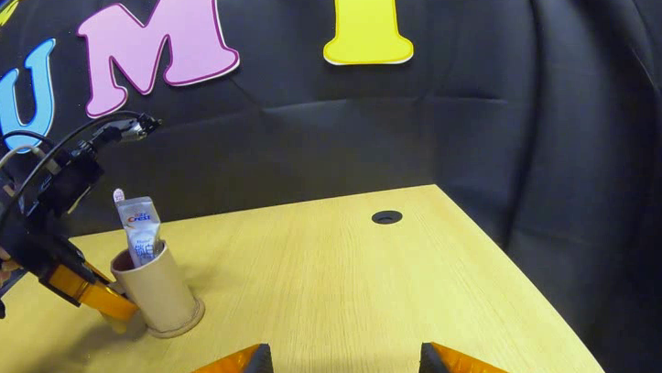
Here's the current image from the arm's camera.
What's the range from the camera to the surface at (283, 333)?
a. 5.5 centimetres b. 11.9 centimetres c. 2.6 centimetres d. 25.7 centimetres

d.

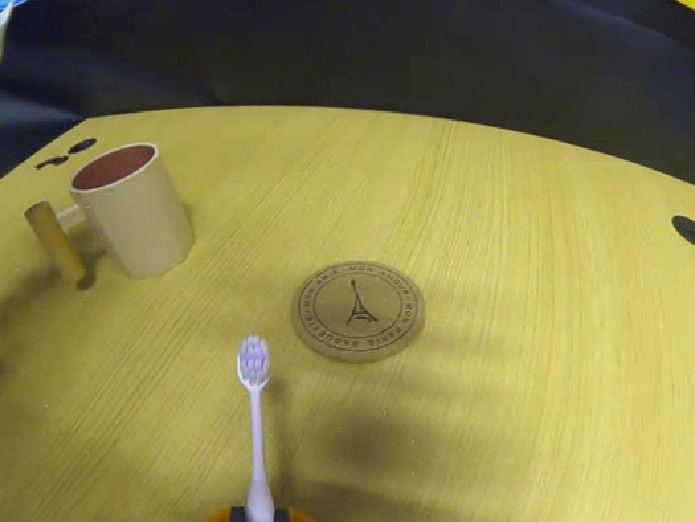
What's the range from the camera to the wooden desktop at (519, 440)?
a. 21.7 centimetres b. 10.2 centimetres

a.

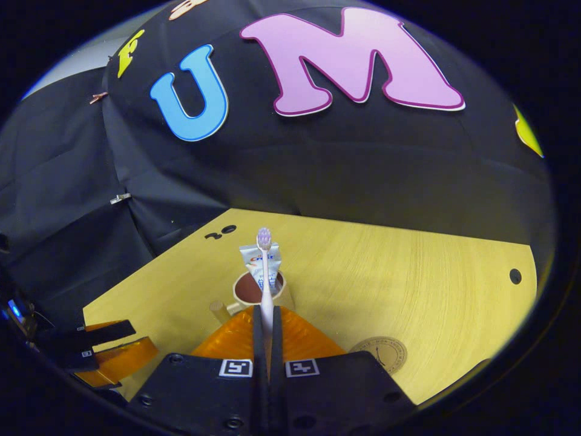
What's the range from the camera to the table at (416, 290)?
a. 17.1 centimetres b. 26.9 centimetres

b.

